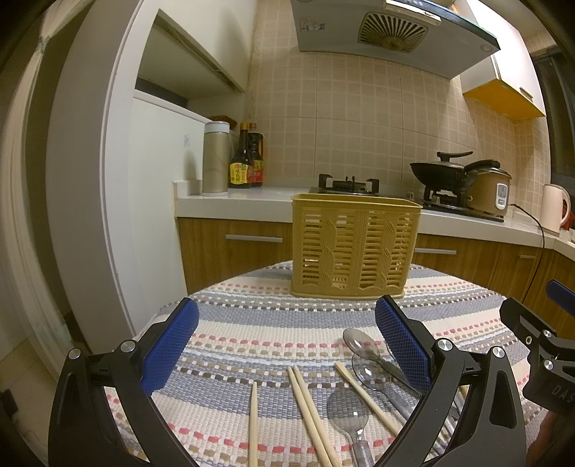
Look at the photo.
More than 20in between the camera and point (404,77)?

yes

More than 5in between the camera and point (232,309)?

yes

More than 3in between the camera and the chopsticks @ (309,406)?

yes

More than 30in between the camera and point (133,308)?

no

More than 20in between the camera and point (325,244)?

no

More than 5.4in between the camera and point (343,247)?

yes

